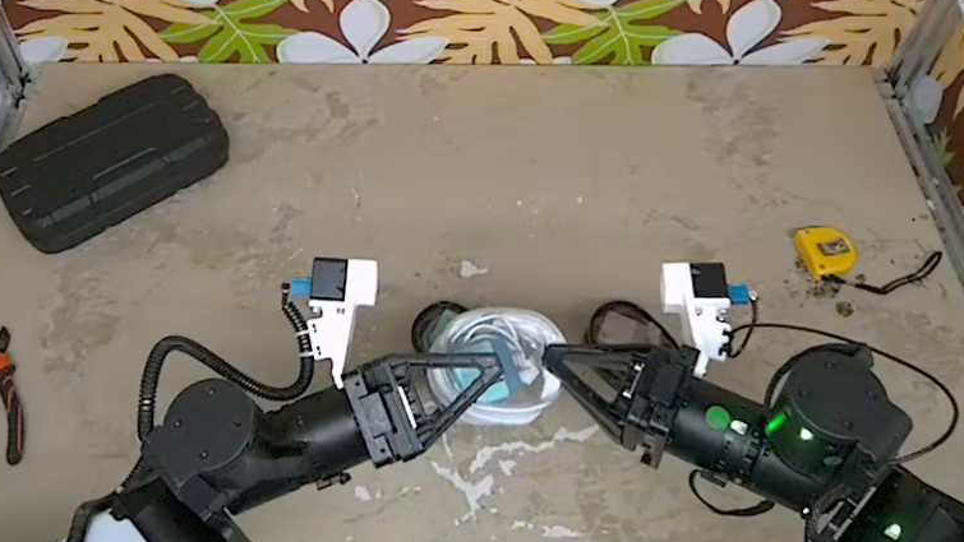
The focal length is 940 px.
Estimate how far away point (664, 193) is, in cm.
111.3
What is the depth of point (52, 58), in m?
1.263
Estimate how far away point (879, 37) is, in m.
1.236
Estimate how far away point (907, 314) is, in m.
1.014
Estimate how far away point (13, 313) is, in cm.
102.1
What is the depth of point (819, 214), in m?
1.098
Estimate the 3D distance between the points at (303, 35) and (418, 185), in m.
0.273
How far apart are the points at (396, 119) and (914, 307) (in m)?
0.633
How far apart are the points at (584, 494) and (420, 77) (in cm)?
57.5
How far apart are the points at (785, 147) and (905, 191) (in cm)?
14.6
